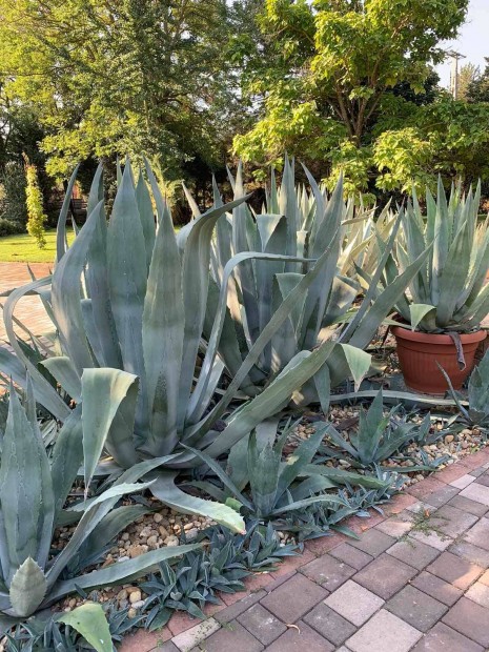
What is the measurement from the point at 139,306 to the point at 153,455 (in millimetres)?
569

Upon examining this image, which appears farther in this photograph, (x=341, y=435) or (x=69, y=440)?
(x=341, y=435)

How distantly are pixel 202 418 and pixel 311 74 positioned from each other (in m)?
8.86

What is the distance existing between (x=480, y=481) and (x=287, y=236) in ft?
4.42

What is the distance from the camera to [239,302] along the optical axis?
7.86 feet

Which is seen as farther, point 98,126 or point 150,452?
point 98,126

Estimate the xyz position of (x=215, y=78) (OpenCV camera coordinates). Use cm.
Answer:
(-93, -785, 1508)

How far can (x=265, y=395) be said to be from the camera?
162 cm

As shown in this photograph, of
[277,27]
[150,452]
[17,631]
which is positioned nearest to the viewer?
[17,631]

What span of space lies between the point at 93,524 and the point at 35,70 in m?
18.4

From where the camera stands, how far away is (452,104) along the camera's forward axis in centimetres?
848

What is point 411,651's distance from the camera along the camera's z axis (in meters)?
1.22

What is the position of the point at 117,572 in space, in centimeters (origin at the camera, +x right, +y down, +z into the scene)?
(-36, 70, 136)

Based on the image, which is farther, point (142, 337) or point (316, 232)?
point (316, 232)

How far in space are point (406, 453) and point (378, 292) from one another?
124 centimetres

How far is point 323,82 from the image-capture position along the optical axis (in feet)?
29.5

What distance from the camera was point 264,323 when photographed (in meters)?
2.37

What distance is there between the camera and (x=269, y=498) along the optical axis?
65.2 inches

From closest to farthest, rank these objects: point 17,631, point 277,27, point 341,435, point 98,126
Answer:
point 17,631
point 341,435
point 277,27
point 98,126

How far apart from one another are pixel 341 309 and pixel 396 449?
2.63 feet

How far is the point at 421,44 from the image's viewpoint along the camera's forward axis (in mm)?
8672

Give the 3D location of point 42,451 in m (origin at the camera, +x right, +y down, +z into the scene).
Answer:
(-0.56, 0.35, 1.31)

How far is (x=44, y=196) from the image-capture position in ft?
71.8
